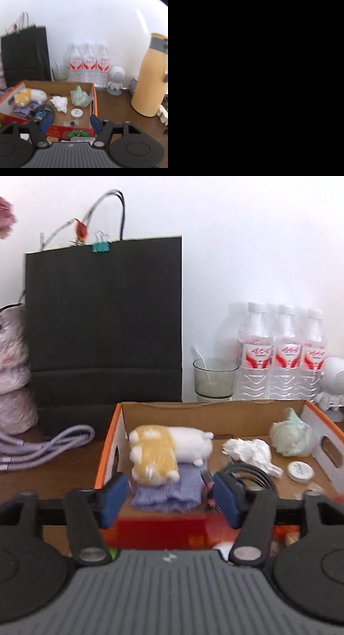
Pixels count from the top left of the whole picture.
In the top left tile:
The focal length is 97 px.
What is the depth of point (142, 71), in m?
0.279
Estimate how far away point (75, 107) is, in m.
0.355
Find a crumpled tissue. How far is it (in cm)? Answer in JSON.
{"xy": [60, 103], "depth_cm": 33.7}
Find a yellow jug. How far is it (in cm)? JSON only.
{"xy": [151, 80], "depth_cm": 24.0}
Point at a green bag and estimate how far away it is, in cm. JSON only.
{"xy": [80, 98], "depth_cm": 33.3}
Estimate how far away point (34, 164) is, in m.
0.037
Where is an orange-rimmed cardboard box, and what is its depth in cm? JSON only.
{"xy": [94, 100], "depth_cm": 27.5}
